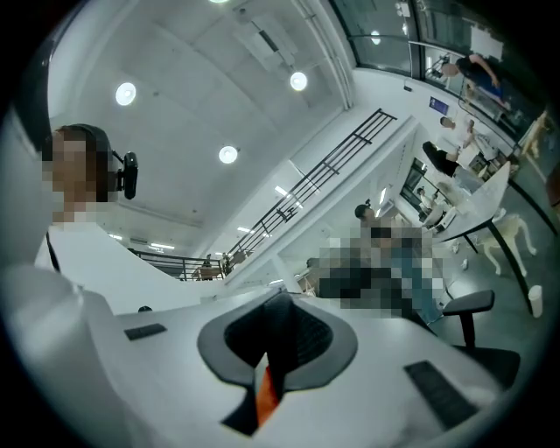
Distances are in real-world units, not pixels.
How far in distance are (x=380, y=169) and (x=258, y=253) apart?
13.283 ft

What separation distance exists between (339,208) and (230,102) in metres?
4.689

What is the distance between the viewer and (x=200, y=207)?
5655 millimetres

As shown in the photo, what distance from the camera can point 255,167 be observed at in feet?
16.215

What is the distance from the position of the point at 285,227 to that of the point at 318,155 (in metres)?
2.485

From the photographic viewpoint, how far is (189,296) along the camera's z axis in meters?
2.064

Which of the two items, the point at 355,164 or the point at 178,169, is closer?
the point at 355,164

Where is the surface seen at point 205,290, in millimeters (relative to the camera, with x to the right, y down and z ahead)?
(-2588, 2365, 3892)

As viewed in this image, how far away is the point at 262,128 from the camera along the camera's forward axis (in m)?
4.295

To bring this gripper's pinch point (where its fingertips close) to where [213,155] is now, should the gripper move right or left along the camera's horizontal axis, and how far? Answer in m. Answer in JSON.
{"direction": "left", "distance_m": 2.488}

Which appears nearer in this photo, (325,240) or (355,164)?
(355,164)

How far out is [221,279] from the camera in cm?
473.3

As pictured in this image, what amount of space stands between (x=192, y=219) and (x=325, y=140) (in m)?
6.671

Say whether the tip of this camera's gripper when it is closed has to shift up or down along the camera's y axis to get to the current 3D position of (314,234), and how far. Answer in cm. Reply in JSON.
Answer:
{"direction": "down", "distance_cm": 32.8}

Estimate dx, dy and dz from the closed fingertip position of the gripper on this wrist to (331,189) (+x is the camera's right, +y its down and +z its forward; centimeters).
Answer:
(121.2, -81.4, 287.5)

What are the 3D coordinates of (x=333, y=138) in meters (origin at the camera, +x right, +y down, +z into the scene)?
(1.677, -2.605, 3.599)

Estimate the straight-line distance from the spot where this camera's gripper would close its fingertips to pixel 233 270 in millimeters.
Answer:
4733

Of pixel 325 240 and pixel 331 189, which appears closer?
pixel 331 189

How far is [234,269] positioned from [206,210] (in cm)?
342.5

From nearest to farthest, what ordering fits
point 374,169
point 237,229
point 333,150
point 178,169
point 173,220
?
point 374,169 < point 333,150 < point 178,169 < point 173,220 < point 237,229

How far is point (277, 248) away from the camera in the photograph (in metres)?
3.521

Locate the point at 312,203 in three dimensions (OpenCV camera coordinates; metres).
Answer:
(0.794, -0.442, 3.175)

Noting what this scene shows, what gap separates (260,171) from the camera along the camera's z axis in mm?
4804

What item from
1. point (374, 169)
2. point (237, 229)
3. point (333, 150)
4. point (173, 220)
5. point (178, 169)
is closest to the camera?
point (374, 169)

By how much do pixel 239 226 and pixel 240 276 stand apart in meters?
3.452

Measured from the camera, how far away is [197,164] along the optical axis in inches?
166.93

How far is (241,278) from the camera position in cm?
411.6
